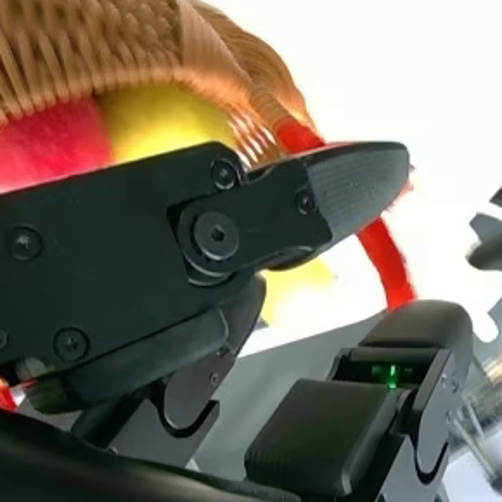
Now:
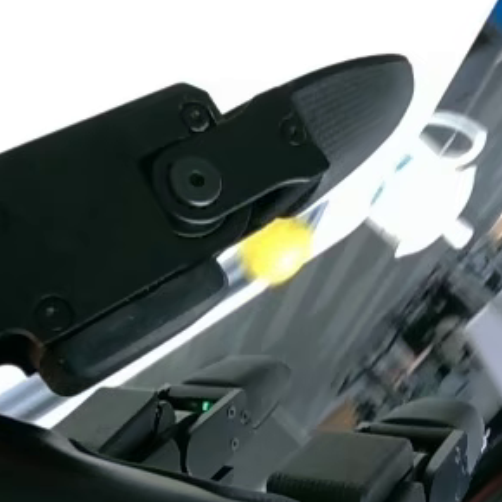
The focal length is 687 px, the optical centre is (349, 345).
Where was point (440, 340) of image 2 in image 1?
hidden
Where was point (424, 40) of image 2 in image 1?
[483, 140]
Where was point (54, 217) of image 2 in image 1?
on the gripper
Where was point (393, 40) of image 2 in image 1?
[456, 127]
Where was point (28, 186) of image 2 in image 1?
on the gripper
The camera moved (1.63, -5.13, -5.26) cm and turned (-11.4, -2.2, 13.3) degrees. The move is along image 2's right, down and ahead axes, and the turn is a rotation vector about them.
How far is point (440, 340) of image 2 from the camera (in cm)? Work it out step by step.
Same point in image 1: hidden, so can't triangulate
Depth by eye: about 415.6 cm
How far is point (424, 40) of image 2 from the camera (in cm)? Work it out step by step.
Same point in image 1: (483, 140)
Lens distortion: small
Without the rotation = (483, 140) rotated by (11.4, 2.2, -13.3) degrees = (451, -54)
Parallax in y = -54 - 40 = -94 px
Pixels from centre = -54 - 345 = -399 px
Depth = (focal length * move down - pixels from centre * move ahead) / parallax = (687 * (-5.13) - (-399) * (-5.26)) / (-94) = (-3524.31 - 2098.74) / (-94) = -5623.05 / (-94) = 59.8 cm
